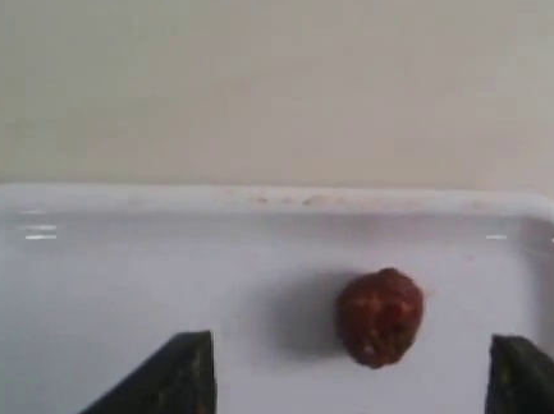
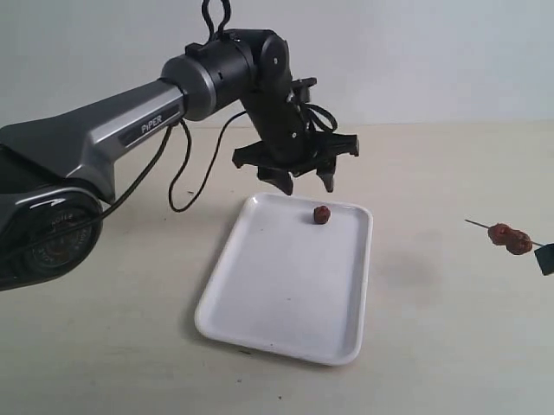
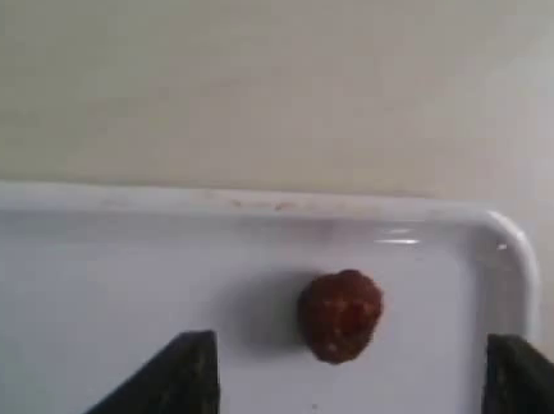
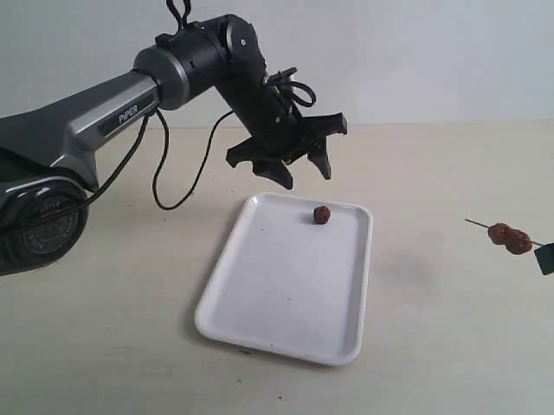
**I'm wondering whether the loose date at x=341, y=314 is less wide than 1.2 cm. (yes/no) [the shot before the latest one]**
No

